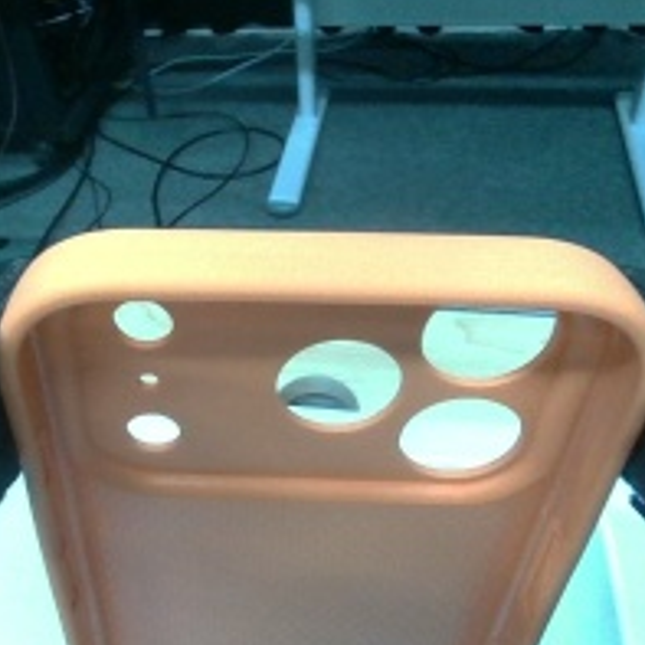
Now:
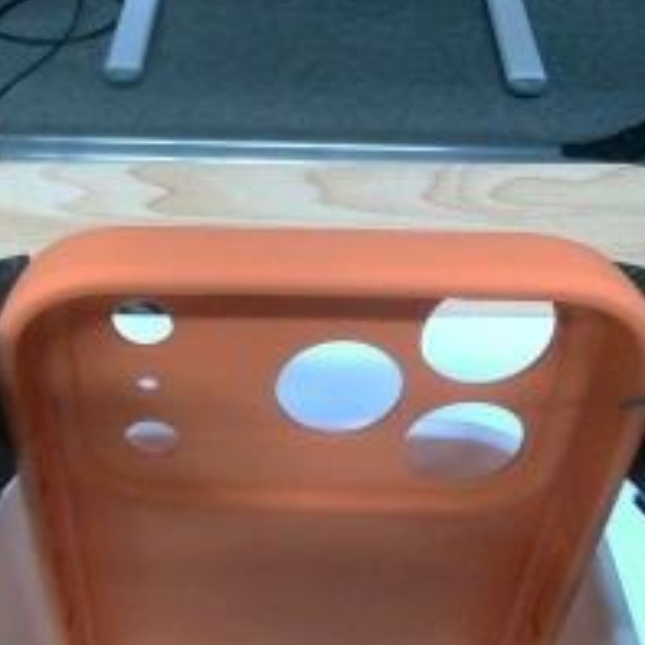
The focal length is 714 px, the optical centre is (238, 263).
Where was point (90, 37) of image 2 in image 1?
[255, 173]
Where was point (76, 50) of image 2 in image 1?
[243, 184]
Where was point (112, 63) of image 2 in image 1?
[274, 197]
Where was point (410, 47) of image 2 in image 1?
[550, 189]
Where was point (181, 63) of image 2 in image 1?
[334, 198]
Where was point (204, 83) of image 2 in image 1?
[354, 216]
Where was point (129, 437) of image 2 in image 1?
moved
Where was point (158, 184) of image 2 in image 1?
hidden
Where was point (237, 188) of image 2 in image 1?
hidden
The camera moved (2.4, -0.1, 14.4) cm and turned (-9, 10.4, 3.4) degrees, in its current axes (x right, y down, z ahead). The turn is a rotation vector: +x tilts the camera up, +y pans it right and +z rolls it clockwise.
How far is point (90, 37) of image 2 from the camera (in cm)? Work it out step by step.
Match in image 1: (255, 173)
Lens distortion: small
Corrected for the turn = (255, 173) rotated by (9, -10.4, -3.4) degrees = (114, 57)
Disparity in x = 114 - 90 = 24 px
Pixels from centre = 114 - 238 = -124 px
Depth = (focal length * move right - pixels from centre * move ahead) / disparity = (714 * 2.4 - (-124) * 14.4) / 24 = (1713.6 - (-1785.6)) / 24 = 3499.2 / 24 = 145.8 cm
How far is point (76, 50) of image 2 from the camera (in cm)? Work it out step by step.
Match in image 1: (243, 184)
Lens distortion: small
Corrected for the turn = (243, 184) rotated by (9, -10.4, -3.4) degrees = (102, 69)
Disparity in x = 102 - 76 = 26 px
Pixels from centre = 102 - 238 = -136 px
Depth = (focal length * move right - pixels from centre * move ahead) / disparity = (714 * 2.4 - (-136) * 14.4) / 26 = (1713.6 - (-1958.4)) / 26 = 3672 / 26 = 141.2 cm
